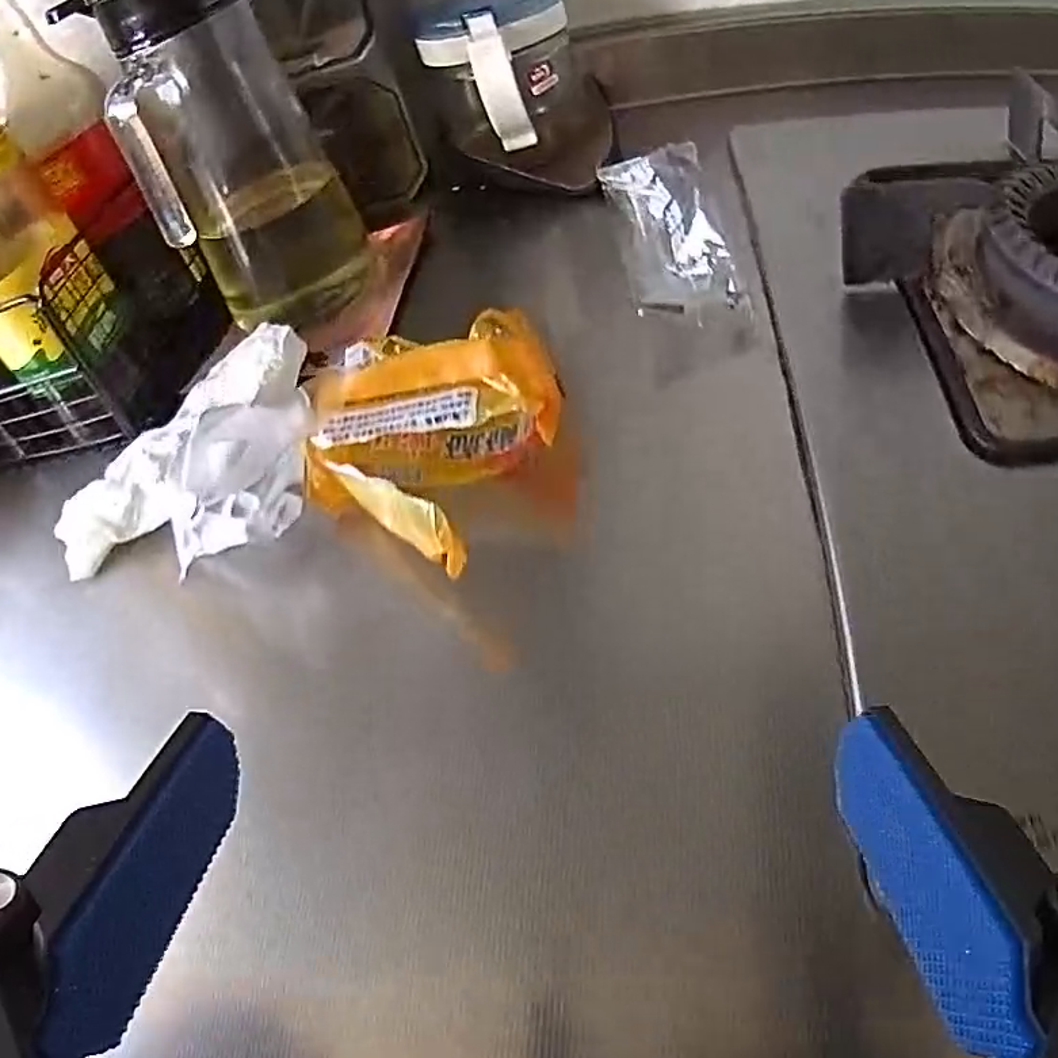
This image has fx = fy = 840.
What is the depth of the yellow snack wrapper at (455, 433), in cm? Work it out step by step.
Physical size ≈ 6.5 cm
Edges: (359, 366), (511, 472)
Apparent size = sqrt((511 - 359)^2 + (472 - 366)^2) = 185 px
Depth = focal length * physical size / apparent size = 840 * 6.5 / 185 = 29.5 cm
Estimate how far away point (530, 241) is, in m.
0.400
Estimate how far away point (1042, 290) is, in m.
0.249
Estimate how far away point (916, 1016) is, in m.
0.146
